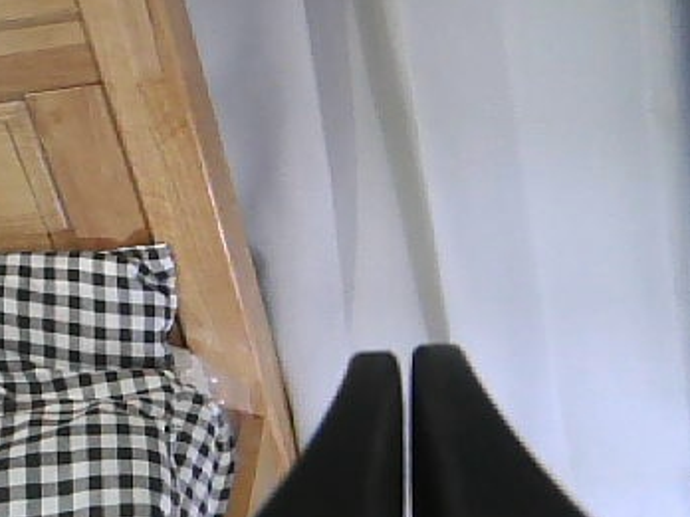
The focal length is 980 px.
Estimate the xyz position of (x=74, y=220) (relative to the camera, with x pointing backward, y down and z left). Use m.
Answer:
(-0.839, -0.032, 0.226)

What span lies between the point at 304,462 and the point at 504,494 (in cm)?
1.9

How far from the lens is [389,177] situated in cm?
88.6

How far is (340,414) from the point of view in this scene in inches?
3.98

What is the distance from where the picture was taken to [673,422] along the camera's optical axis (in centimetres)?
98.9

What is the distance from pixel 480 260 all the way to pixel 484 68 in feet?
0.578

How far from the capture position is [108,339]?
0.826 meters

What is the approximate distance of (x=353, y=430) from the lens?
9.7 centimetres

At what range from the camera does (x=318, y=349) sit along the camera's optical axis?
97.4cm

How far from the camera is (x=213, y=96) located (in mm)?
884

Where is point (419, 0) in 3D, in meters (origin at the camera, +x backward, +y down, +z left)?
(-0.779, -0.209, -0.060)

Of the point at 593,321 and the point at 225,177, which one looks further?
the point at 593,321

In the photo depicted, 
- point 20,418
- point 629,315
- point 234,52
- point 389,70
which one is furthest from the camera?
point 629,315

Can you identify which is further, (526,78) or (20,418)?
(526,78)

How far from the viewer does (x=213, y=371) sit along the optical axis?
0.895m

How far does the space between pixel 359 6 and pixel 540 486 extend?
2.524ft

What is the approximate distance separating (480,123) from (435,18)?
10.8cm

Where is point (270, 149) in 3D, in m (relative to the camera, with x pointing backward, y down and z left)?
(-0.909, -0.101, 0.069)

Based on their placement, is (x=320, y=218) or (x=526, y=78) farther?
(x=320, y=218)

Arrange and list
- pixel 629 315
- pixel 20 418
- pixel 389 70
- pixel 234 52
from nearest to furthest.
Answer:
1. pixel 20 418
2. pixel 389 70
3. pixel 234 52
4. pixel 629 315

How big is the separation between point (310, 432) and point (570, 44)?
455 mm

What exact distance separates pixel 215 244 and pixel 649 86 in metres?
0.398

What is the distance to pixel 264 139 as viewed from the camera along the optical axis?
905mm
